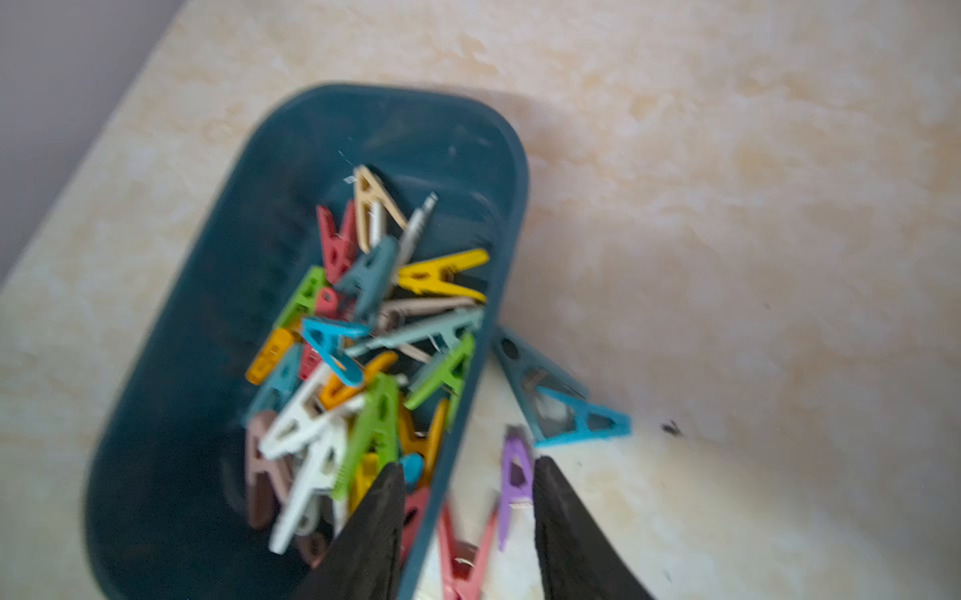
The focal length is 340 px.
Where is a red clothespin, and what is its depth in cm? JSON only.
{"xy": [462, 563], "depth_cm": 16.9}
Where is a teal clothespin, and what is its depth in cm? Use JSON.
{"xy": [532, 371], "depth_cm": 18.1}
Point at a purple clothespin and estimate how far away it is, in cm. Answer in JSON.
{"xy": [515, 469], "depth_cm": 17.3}
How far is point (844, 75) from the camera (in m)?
0.201
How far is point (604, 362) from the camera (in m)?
0.183
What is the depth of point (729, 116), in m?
0.208
